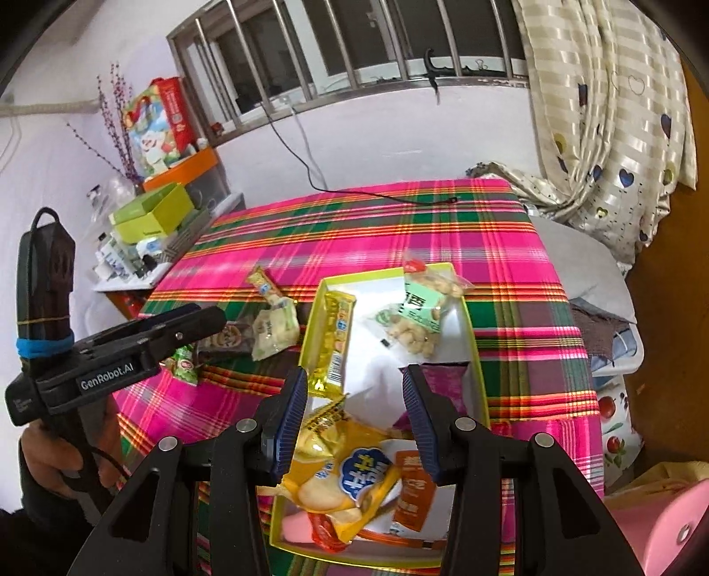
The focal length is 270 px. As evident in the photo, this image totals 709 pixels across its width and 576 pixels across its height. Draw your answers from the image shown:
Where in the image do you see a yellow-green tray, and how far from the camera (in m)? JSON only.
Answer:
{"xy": [472, 336], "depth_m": 0.214}

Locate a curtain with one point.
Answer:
(621, 110)

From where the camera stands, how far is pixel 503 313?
0.26 meters

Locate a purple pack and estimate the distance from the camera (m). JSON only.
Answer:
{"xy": [443, 385], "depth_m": 0.191}

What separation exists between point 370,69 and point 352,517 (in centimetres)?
89.4

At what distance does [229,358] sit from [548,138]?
78.7cm

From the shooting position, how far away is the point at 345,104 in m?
0.61

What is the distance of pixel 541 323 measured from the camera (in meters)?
0.24

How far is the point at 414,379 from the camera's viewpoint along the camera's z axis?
105mm

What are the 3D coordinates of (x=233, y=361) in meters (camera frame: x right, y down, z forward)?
(-0.150, 0.075, 0.310)

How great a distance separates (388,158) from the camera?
699 mm

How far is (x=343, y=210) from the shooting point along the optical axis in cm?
51.4

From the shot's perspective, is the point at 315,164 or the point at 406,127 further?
the point at 315,164

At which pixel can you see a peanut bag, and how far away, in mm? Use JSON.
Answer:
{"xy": [421, 317], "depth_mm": 229}

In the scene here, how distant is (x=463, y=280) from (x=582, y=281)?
50.2 centimetres

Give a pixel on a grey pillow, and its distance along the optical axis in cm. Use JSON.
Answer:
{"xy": [581, 274], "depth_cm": 48.1}

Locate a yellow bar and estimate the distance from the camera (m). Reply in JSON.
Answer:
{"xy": [335, 341], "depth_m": 0.261}

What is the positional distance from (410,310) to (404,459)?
0.13 meters

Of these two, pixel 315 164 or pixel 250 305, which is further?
pixel 315 164

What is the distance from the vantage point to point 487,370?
8.79 inches

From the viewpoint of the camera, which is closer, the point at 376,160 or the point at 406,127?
the point at 406,127

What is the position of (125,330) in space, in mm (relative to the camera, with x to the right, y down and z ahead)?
(-183, 23, 161)

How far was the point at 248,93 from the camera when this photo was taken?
664 millimetres
